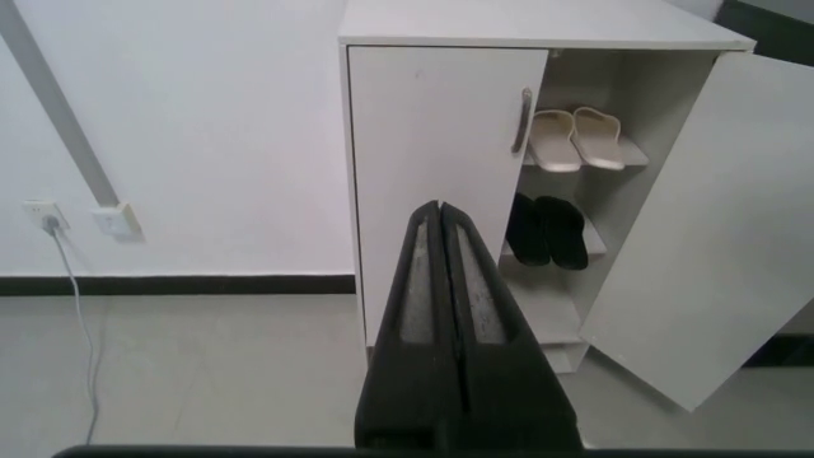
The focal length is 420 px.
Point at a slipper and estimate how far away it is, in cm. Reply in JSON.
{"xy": [561, 216], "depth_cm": 82.6}
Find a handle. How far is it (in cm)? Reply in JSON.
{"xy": [527, 90], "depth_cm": 49.9}
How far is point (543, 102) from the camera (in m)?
0.79
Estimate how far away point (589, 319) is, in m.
0.83
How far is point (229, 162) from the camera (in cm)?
84.8
